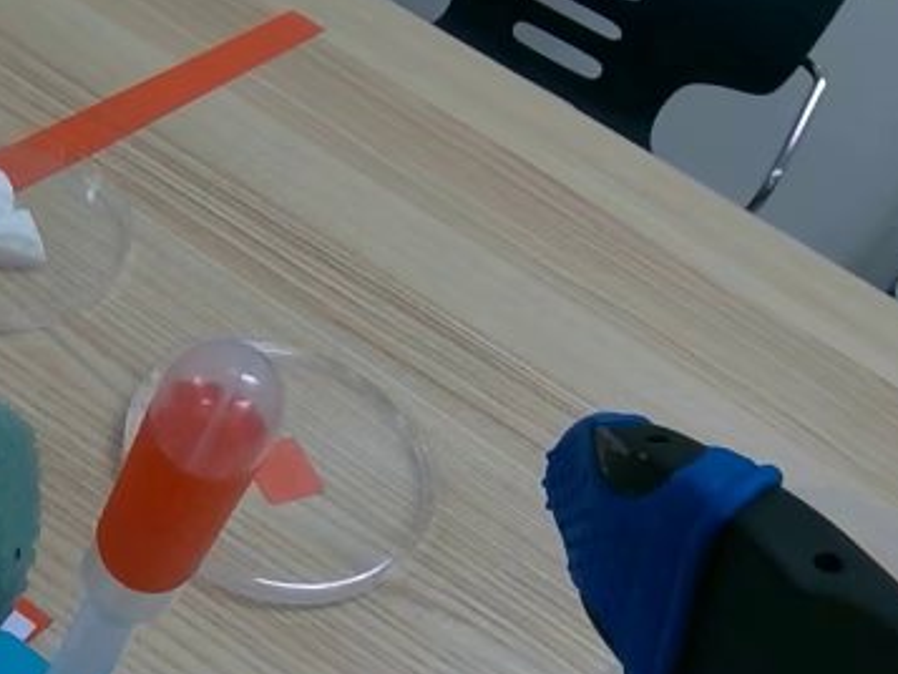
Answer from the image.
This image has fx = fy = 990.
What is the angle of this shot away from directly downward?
51°.
